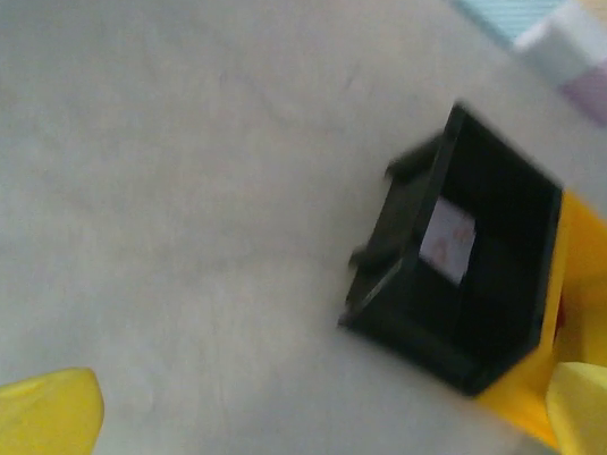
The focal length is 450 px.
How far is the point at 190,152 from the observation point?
0.310m

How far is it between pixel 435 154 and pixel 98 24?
251 mm

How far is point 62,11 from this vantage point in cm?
29.8

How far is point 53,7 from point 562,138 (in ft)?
1.694

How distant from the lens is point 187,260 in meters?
0.290

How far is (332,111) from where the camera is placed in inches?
14.65

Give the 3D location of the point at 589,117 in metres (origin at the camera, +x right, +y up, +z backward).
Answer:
(0.363, 0.140, -0.547)

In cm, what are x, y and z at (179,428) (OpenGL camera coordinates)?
(-7.2, -11.7, -26.3)

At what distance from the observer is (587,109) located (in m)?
0.545

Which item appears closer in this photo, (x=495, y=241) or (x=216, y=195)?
(x=216, y=195)

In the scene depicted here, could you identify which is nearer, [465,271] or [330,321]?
[330,321]

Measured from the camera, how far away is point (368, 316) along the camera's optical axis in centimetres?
28.5

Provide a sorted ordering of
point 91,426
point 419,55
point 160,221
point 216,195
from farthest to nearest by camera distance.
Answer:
1. point 419,55
2. point 216,195
3. point 160,221
4. point 91,426

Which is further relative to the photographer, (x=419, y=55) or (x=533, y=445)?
(x=419, y=55)

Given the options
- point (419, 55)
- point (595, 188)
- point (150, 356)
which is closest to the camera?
point (150, 356)

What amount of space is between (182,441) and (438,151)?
245 mm

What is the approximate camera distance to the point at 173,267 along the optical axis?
0.285 m

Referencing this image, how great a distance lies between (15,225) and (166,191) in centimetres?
8.6

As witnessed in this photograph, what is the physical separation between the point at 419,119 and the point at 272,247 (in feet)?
0.654

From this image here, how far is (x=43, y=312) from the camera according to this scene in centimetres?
25.0

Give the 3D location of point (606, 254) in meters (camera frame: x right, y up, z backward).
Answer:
(0.267, -0.024, -0.381)

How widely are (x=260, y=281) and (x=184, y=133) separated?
0.116 meters

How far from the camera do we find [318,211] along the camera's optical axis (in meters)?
0.340
